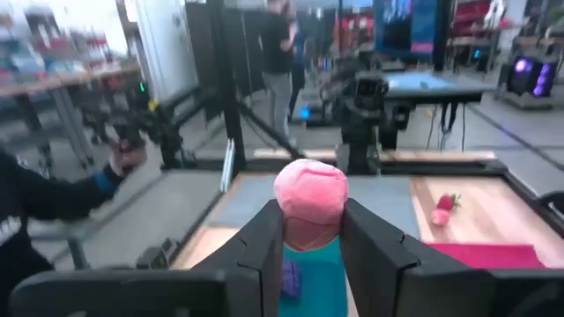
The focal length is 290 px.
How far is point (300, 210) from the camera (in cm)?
9.6
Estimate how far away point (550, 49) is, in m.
3.788
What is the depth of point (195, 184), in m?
0.893
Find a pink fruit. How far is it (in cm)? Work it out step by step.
Position in the image: (310, 195)
Opposite edges: (304, 158), (324, 245)
Size in pixels = √((324 − 304)² + (245 − 158)²) = 89 px
True size ≈ 3.2 cm
Distance from the camera = focal length × true size ÷ size in pixels = 290 × 3.2 ÷ 89 = 10.4 cm
